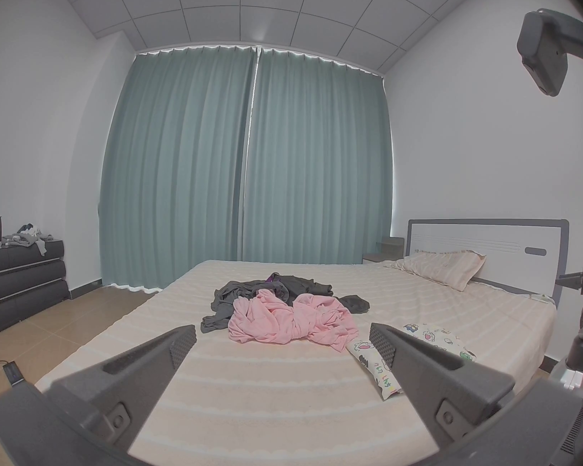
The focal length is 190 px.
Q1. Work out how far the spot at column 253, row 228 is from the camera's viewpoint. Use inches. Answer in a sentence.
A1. In this image, the depth of the spot at column 253, row 228 is roughly 69.0 inches.

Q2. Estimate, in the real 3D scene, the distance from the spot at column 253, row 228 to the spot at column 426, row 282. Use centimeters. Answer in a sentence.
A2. Measured point to point, the spot at column 253, row 228 and the spot at column 426, row 282 are 147.8 centimeters apart.

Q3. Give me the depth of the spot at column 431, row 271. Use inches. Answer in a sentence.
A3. From where the picture was taken, the spot at column 431, row 271 is about 43.5 inches away.

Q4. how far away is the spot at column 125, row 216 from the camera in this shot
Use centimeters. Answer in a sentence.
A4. The distance from the camera to the spot at column 125, row 216 is 145.7 centimeters.

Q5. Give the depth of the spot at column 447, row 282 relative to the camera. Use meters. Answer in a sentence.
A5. The spot at column 447, row 282 lies at roughly 0.939 meters from the camera.

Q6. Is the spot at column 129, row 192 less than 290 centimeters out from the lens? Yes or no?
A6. Yes

